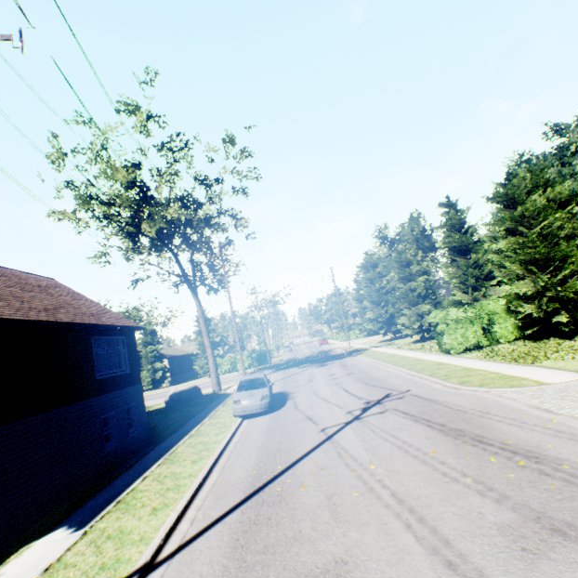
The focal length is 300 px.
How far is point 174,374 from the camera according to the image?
4983cm

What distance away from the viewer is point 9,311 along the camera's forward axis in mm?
10890

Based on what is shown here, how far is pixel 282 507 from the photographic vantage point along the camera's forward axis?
591 cm

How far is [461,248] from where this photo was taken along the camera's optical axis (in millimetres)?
25345

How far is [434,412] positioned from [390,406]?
1.87 meters

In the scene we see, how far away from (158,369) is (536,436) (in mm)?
46261

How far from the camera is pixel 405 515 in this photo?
4.87m

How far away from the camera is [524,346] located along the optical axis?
16.2 m

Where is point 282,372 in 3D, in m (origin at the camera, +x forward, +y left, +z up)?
(30.06, 0.60, -8.48)

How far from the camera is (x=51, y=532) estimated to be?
6.87m

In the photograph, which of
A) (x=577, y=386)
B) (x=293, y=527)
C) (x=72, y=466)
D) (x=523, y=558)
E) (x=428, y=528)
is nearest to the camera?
(x=523, y=558)

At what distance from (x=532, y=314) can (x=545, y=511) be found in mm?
15783

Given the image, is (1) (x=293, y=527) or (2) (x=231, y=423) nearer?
(1) (x=293, y=527)

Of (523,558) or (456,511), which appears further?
(456,511)

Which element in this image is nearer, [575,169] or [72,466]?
[72,466]

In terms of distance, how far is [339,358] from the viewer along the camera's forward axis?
31522 mm

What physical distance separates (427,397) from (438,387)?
4.33ft

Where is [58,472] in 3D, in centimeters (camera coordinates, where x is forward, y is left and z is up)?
(1115, 864, -689)

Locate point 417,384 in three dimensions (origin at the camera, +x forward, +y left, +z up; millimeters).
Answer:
(13292, -5781, -4304)

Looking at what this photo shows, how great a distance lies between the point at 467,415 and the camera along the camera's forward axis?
27.4 ft

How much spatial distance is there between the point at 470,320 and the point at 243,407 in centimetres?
1455

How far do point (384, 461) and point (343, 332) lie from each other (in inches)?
2327

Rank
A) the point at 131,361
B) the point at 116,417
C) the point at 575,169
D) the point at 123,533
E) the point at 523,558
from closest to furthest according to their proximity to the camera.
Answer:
the point at 523,558 → the point at 123,533 → the point at 116,417 → the point at 131,361 → the point at 575,169
